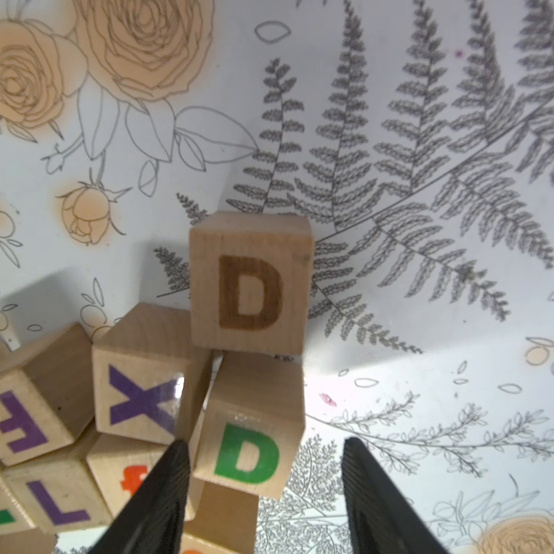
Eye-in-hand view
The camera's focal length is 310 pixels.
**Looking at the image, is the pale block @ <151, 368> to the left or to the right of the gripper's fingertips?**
Left.

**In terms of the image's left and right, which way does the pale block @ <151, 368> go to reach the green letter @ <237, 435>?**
Right.

